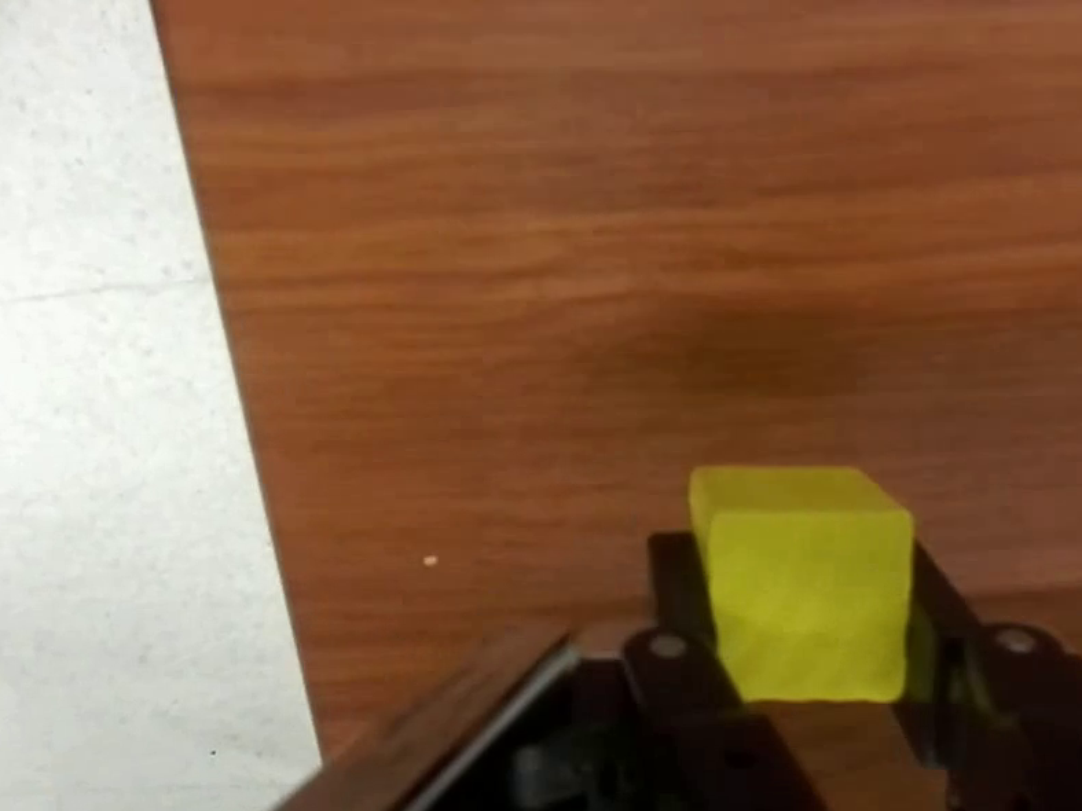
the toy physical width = 3 centimetres
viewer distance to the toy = 14 centimetres
